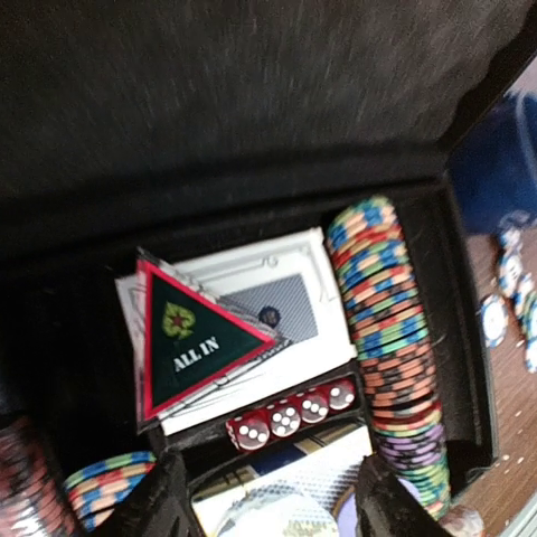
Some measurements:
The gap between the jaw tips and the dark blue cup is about 20 centimeters.
